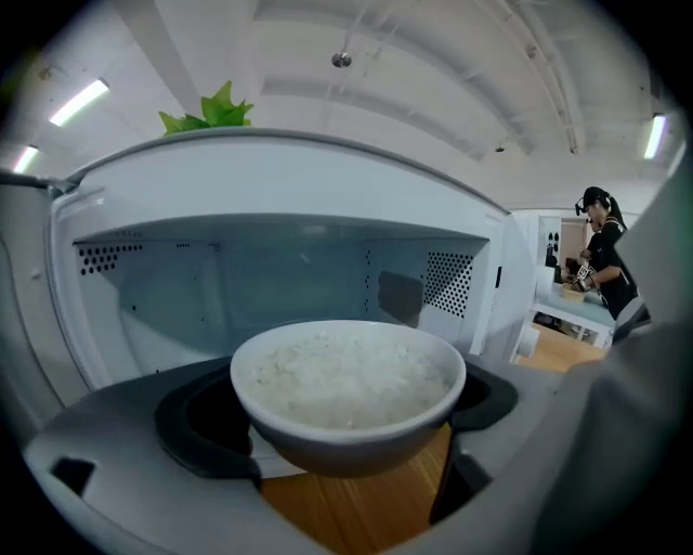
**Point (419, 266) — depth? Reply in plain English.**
That's 20.0 cm.

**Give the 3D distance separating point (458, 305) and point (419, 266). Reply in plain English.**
My estimate is 7.0 cm.

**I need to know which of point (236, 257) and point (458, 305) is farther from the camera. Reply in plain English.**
Probably point (236, 257).

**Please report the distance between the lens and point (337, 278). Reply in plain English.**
About 33.5 cm.

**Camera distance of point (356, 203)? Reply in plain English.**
Its depth is about 6.3 cm.

